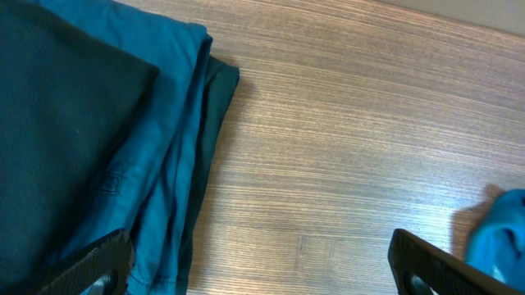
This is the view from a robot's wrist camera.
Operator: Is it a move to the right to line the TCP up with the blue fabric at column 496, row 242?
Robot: Yes.
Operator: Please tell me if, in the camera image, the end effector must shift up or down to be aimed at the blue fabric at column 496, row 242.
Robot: Down.
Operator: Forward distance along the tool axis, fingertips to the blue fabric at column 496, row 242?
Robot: ~0.153 meters.
